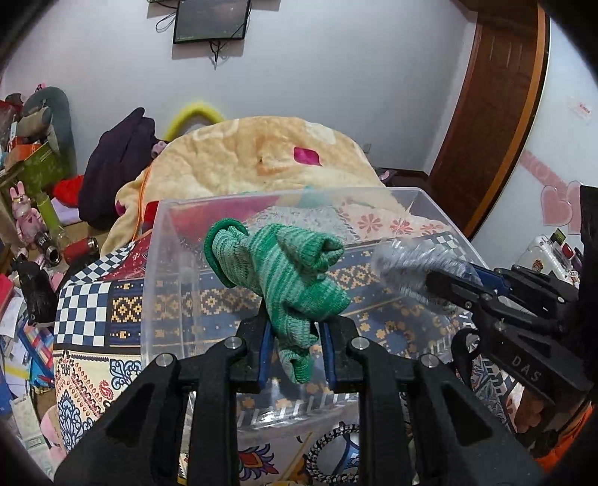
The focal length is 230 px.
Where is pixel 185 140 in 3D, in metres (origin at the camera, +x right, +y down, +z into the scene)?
(-0.355, -0.316, 0.604)

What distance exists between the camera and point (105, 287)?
0.541 feet

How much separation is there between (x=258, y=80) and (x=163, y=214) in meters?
1.361

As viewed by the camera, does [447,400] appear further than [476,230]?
No

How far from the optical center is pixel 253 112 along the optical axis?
1259 mm

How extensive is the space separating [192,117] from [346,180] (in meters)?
1.083

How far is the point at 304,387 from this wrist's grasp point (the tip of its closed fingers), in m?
0.073

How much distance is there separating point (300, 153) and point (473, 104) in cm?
192.8

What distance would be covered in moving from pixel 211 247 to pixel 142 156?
2.166 ft

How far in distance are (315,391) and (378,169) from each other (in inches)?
60.99

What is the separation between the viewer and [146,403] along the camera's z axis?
4.4cm

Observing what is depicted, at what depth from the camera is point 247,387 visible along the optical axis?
6.3cm

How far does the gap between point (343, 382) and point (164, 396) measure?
5.5cm

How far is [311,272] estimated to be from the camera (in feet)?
0.275

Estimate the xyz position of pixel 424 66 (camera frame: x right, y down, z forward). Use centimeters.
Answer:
(101.3, -142.2, 124.9)

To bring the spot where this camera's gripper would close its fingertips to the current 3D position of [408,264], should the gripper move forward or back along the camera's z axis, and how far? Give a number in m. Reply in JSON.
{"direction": "forward", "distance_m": 0.019}

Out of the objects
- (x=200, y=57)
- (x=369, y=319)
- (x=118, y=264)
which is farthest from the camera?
(x=200, y=57)

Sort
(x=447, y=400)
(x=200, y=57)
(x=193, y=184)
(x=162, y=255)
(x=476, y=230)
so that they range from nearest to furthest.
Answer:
(x=447, y=400) < (x=162, y=255) < (x=193, y=184) < (x=200, y=57) < (x=476, y=230)

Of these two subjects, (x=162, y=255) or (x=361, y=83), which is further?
(x=361, y=83)

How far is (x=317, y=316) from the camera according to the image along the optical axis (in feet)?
0.286

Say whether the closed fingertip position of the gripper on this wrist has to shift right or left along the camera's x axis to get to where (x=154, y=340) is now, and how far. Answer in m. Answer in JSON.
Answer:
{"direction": "left", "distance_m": 0.069}

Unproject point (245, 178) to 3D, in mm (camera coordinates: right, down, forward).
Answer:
(-141, -163, 572)

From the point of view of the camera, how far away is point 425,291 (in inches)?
5.78

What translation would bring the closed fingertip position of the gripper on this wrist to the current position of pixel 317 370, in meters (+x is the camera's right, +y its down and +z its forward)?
(0.013, 0.062, 0.023)

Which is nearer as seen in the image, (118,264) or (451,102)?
(118,264)

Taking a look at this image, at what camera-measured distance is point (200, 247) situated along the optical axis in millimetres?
187

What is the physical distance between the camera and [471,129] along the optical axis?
142.4cm
